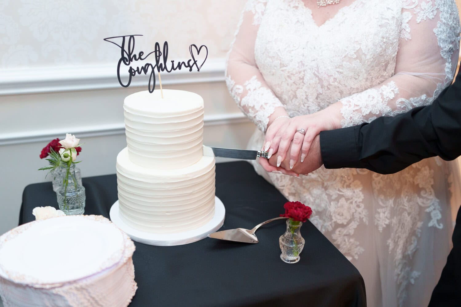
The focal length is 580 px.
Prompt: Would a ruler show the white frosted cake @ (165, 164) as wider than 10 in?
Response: No

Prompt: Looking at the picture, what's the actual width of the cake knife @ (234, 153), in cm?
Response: 2.0 cm

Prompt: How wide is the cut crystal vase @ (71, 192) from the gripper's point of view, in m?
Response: 0.063 m

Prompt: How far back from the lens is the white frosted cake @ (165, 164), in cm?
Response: 116.6 cm

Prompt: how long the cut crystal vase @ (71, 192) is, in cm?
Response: 11.2 cm

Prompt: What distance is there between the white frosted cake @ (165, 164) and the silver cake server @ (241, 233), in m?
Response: 0.216 m

